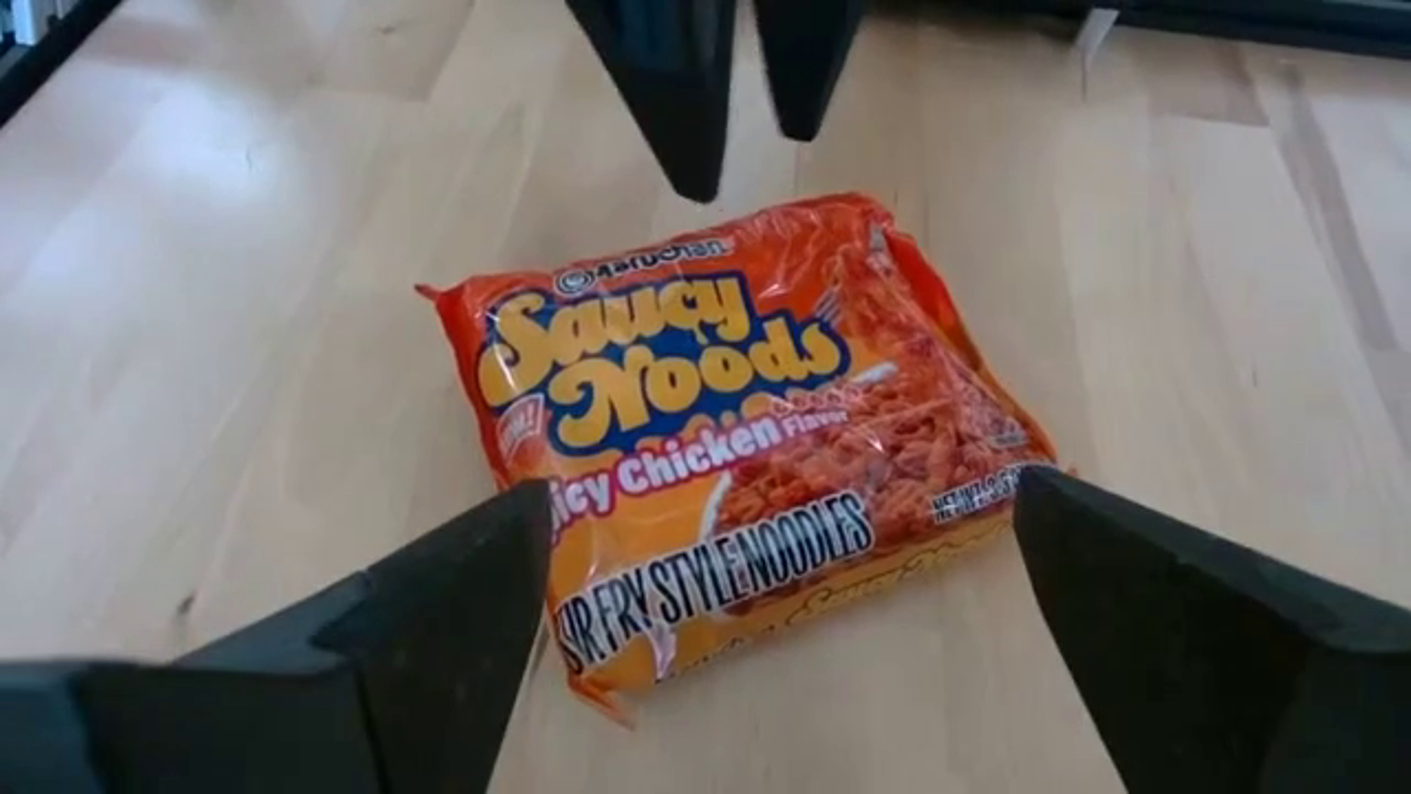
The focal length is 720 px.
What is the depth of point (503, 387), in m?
0.166
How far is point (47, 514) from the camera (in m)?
0.182
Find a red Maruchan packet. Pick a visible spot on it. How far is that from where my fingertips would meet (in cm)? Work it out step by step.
Where the fingertips would meet: at (772, 521), depth ≈ 10.9 cm
Red Maruchan packet: at (761, 417), depth ≈ 16.3 cm
Forward = object depth - fingertip depth = 16.3 - 10.9 = 5.4 cm
Right of the fingertips ≈ 0.3 cm
Down from the fingertips ≈ -1.4 cm
Straight-line distance = √(forward² + right² + down²) = √(5.4² + 0.3² + (-1.4)²) = 5.6 cm
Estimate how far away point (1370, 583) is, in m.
0.192
